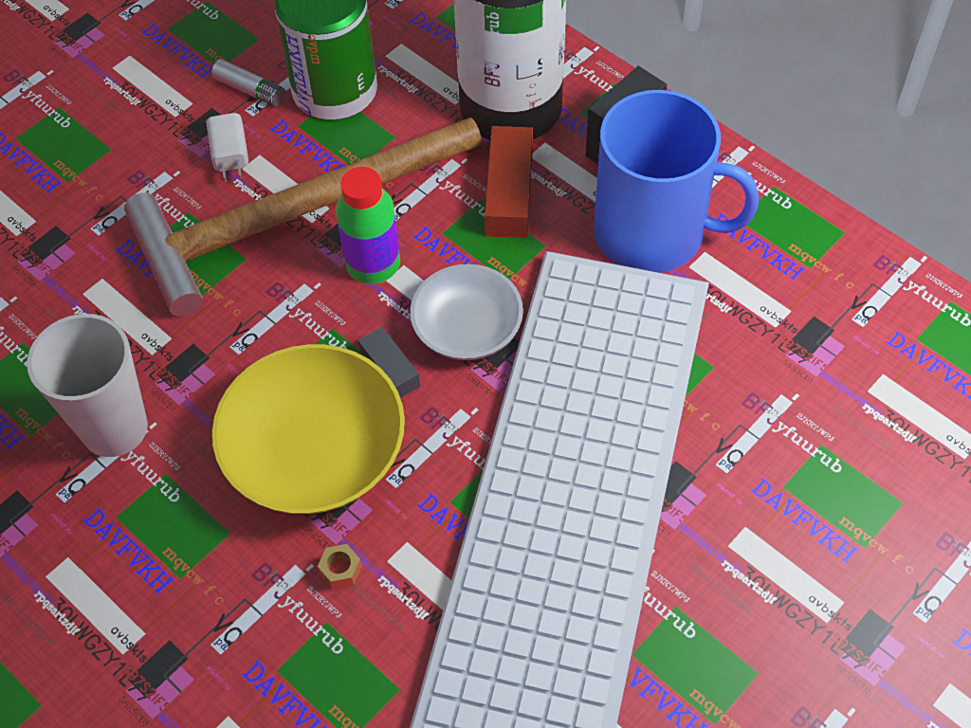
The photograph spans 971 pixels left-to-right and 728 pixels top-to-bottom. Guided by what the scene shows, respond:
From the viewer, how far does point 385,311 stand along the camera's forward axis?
1.109 metres

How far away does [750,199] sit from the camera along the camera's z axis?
3.495 feet

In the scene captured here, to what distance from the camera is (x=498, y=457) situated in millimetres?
1024

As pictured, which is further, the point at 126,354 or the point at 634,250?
the point at 634,250

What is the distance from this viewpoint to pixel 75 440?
105.5 cm

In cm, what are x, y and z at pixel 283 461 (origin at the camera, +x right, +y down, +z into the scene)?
(-14.7, 7.1, 103.7)

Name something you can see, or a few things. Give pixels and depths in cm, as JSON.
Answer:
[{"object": "bottle", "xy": [367, 227], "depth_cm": 106.1}, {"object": "bowl", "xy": [467, 312], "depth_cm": 110.2}]

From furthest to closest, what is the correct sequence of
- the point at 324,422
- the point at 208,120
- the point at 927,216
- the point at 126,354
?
the point at 927,216 → the point at 208,120 → the point at 324,422 → the point at 126,354

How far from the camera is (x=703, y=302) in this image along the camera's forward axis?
109.1cm

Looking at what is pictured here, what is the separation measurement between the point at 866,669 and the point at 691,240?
0.351 m

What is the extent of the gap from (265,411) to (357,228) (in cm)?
15.3

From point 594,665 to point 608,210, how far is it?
350mm

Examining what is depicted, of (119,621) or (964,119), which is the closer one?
(119,621)

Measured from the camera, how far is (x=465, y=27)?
1103 mm

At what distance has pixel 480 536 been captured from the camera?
0.989 metres

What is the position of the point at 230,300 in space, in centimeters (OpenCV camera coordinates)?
(-20.0, -5.0, 111.7)

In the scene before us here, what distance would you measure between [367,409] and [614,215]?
238 mm

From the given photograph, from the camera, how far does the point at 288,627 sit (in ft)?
3.198
